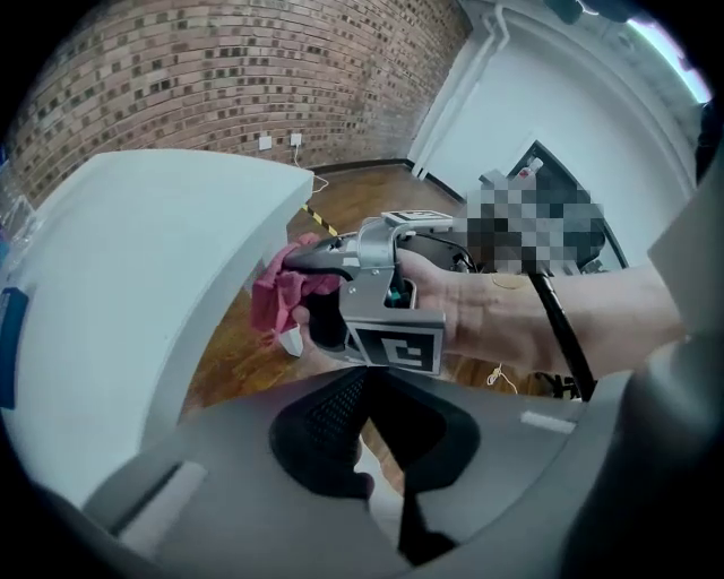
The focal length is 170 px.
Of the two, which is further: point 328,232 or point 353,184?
point 353,184

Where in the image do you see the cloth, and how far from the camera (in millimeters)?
[281, 296], 158 millimeters

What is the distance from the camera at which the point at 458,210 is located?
6.861 ft

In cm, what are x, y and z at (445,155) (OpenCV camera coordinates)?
(112.7, -184.2, 196.7)

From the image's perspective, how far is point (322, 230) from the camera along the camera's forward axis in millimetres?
1143

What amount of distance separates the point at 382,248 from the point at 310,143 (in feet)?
5.37

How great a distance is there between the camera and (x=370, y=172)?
72.93 inches

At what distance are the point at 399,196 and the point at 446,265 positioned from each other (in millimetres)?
1866

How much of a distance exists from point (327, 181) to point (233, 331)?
1.48 metres

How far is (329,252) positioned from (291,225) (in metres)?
1.11

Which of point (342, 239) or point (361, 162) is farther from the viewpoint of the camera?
point (361, 162)

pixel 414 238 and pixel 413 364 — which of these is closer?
pixel 413 364

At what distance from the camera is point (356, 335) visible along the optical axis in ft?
0.31

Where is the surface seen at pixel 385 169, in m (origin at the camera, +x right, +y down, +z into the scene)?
(0.260, -1.565, 2.051)

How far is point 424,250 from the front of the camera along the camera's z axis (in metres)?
0.15

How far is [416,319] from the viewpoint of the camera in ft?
0.25

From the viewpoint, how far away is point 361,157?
1.72 meters

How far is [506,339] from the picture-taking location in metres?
0.08
